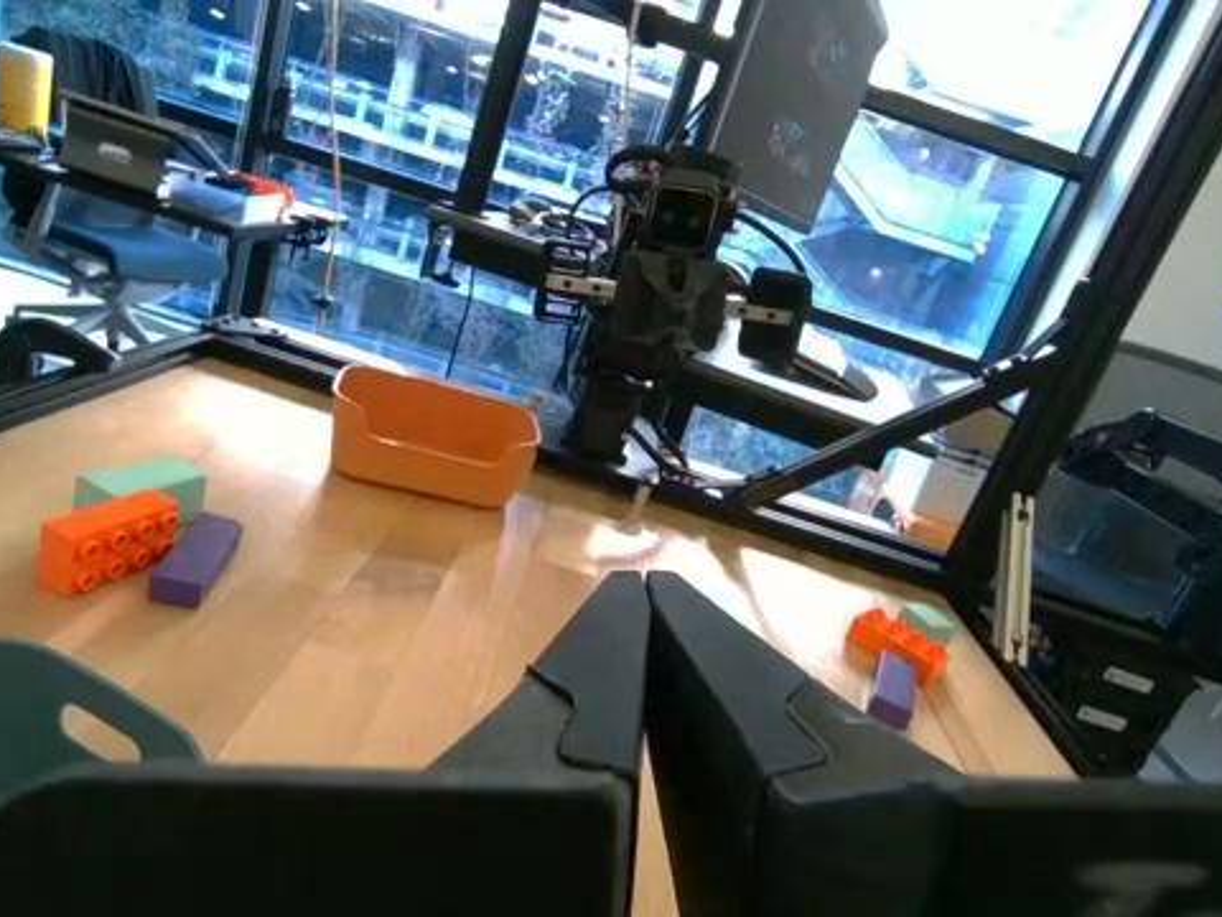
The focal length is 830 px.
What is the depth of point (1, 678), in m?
0.261
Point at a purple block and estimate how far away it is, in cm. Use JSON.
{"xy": [189, 571], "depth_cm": 41.3}
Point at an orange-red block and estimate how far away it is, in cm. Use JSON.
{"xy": [110, 538], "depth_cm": 39.6}
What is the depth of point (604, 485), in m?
0.748
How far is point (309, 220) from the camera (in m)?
2.255
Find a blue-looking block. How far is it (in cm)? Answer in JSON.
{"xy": [166, 475], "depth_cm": 45.8}
